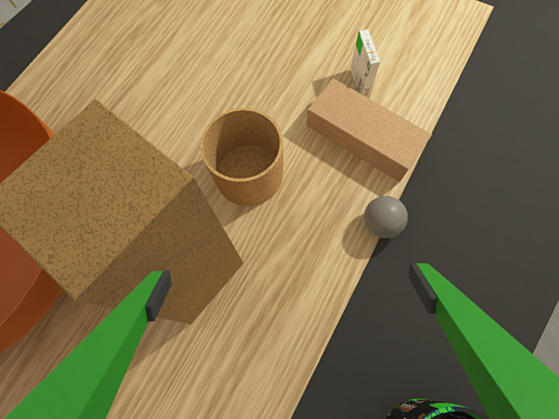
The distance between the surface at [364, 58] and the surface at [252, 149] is 0.141 m.
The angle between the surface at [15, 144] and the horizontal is 47°.
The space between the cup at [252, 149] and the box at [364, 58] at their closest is 0.111 m.
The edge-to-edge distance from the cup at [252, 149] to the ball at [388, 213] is 0.085 m.
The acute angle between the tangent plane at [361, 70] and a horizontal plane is 90°.
